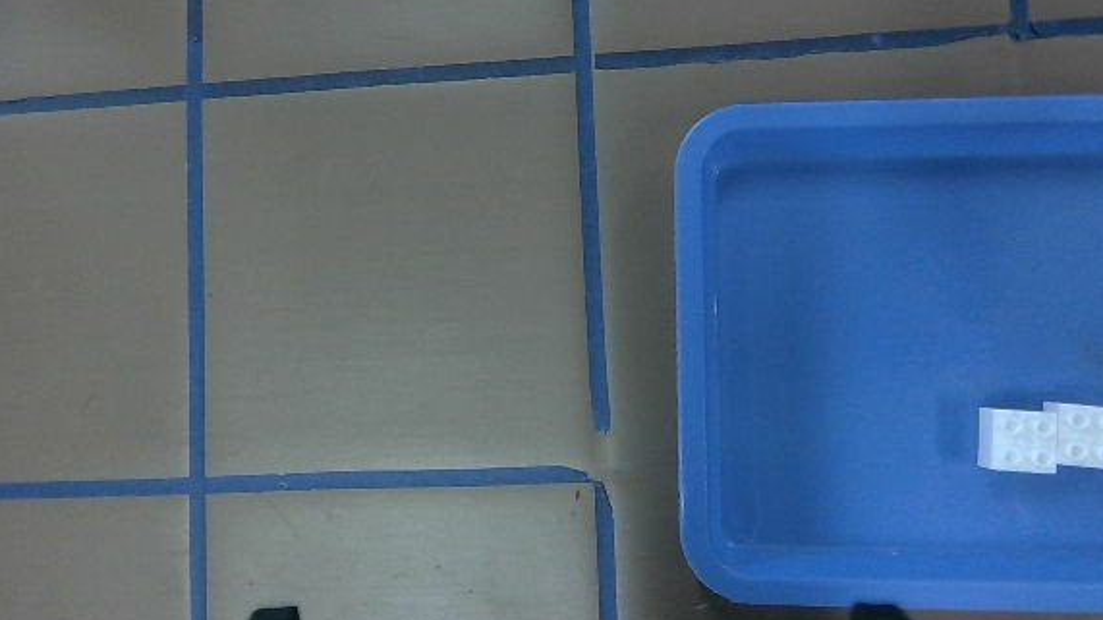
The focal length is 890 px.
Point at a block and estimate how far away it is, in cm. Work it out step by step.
Pixel: (1015, 439)
Endpoints: (1016, 470), (1019, 410)
Apparent size = √((1019 − 1016)² + (470 − 410)²) = 60 px
Physical size ≈ 3.1 cm
Distance = focal length × physical size ÷ apparent size = 890 × 3.1 ÷ 60 = 46.0 cm
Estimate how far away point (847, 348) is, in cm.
49.9
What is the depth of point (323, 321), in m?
0.537
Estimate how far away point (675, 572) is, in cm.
50.1
